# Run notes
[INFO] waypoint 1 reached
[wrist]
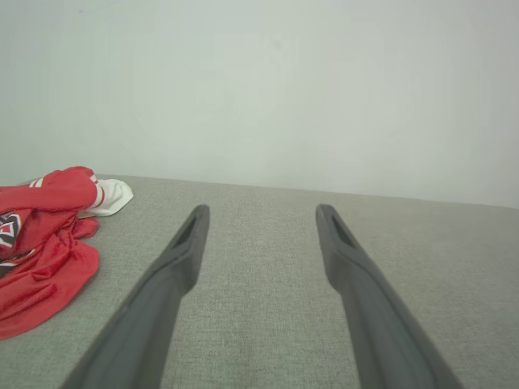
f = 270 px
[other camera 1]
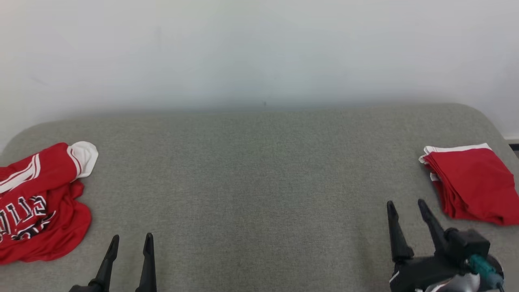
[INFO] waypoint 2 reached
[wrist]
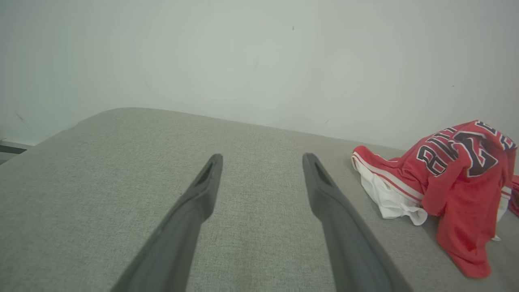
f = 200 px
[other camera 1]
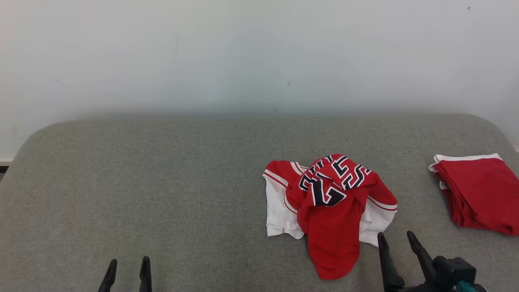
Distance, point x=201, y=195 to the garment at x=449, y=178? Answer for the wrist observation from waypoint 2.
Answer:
0.320 metres
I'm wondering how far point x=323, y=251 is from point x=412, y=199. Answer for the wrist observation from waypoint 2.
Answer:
0.174 metres
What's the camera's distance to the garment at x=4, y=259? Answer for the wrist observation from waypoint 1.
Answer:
0.233 metres
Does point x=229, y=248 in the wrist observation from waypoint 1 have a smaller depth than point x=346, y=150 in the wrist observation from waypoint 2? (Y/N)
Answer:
Y
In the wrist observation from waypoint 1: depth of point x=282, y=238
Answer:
0.323 metres
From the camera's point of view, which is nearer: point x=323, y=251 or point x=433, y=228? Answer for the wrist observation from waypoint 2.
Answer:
Point x=323, y=251
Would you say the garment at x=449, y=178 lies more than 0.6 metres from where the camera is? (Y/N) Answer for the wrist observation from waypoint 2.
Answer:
N
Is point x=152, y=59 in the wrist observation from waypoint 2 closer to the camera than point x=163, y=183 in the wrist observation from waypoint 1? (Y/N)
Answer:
N
